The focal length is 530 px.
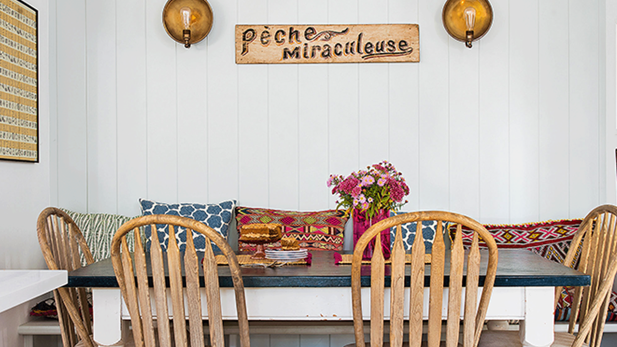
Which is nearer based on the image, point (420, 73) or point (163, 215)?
point (163, 215)

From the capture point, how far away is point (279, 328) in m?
2.66

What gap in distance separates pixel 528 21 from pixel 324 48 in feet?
3.97

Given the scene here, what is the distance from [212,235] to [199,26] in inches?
76.1

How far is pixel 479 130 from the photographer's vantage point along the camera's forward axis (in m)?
3.10

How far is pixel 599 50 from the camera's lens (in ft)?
10.1

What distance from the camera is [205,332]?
8.63 ft

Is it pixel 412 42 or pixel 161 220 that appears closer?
pixel 161 220

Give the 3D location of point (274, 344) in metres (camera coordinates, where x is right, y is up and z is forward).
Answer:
(-0.20, -0.99, 3.04)

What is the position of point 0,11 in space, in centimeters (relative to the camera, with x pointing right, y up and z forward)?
(-142, 75, 246)

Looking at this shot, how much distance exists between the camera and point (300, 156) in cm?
312

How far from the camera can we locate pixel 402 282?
1496mm

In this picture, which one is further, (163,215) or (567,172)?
(567,172)

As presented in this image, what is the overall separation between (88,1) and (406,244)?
232cm

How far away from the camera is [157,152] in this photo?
3.13 m

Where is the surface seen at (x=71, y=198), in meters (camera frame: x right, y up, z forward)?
(-1.37, -0.14, 3.05)

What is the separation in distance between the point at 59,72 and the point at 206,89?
830mm

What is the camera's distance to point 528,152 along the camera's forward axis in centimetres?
310

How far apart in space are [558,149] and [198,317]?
2452 millimetres

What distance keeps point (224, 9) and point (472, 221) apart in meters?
2.23

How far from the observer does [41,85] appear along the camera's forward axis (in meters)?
2.85
